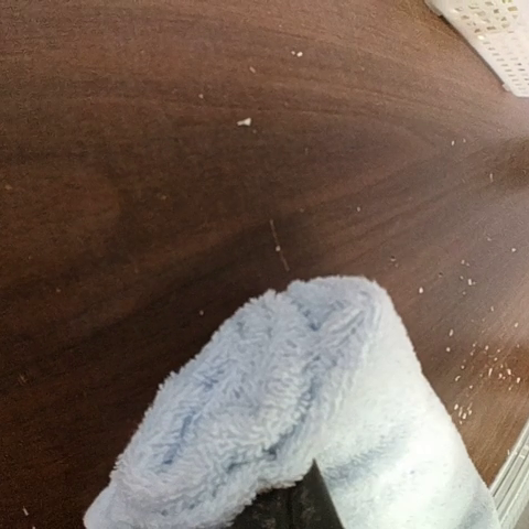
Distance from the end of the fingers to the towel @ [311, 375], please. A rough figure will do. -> Approximately 4 centimetres.
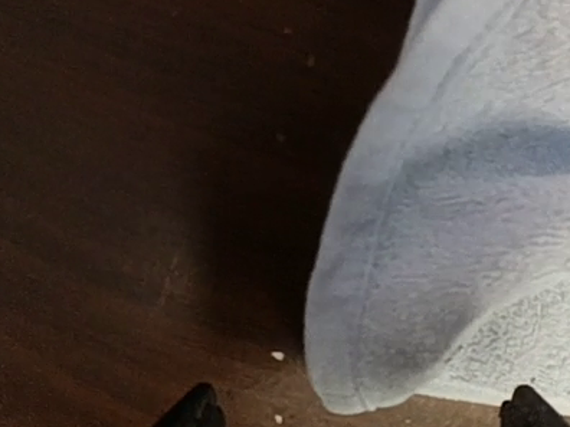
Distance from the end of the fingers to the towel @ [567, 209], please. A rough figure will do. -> Approximately 7 centimetres.
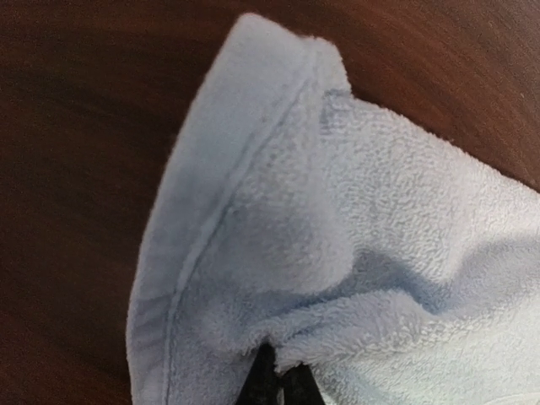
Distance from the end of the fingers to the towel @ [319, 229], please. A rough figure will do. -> Approximately 5 centimetres.
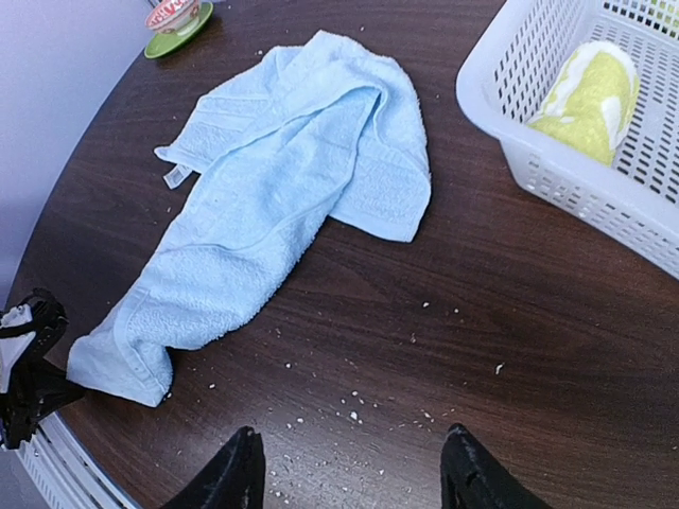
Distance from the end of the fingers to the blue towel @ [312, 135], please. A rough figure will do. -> Approximately 25 centimetres.
